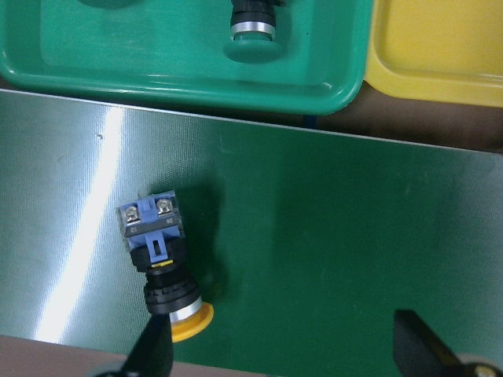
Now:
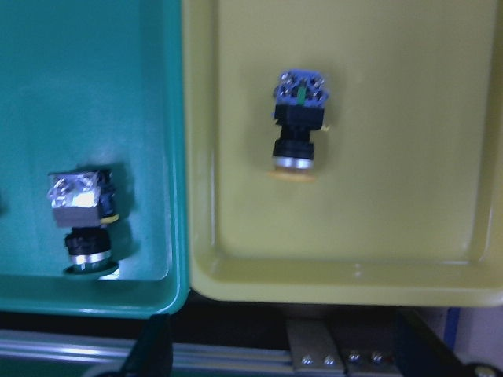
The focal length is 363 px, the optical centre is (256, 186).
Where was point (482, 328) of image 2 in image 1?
out of view
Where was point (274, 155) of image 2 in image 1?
out of view
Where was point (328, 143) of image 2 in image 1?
out of view
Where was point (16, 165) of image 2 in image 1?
out of view
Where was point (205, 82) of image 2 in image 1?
out of view
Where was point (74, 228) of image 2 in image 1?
out of view
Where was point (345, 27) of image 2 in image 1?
out of view
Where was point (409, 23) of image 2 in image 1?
out of view
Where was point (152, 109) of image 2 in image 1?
out of view
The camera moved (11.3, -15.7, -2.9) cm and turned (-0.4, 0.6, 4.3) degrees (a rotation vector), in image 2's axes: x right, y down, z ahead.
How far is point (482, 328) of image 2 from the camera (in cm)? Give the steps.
Same point in image 1: out of view, so can't triangulate
Depth ~ 29.7 cm
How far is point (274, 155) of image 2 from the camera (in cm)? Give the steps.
Same point in image 1: out of view, so can't triangulate
Depth ~ 24.3 cm
